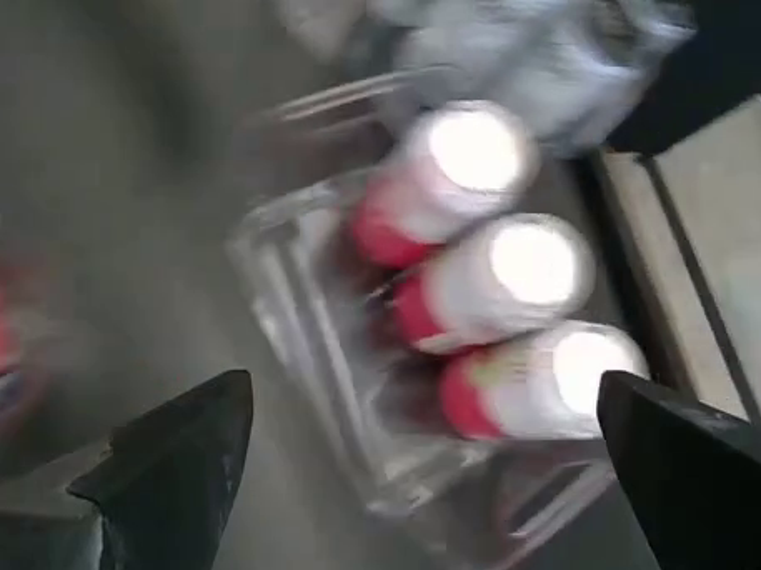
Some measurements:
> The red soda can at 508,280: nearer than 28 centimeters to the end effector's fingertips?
yep
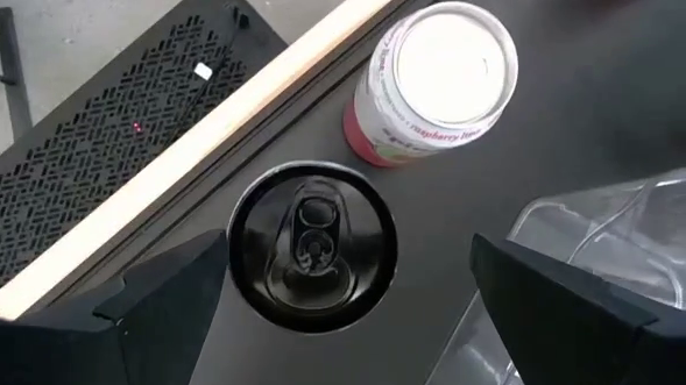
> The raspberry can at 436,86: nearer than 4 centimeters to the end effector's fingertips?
nope
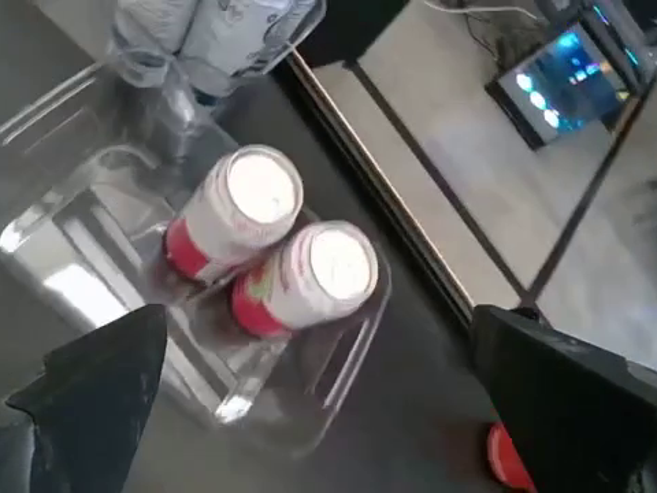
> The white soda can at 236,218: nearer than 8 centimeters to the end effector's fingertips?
nope
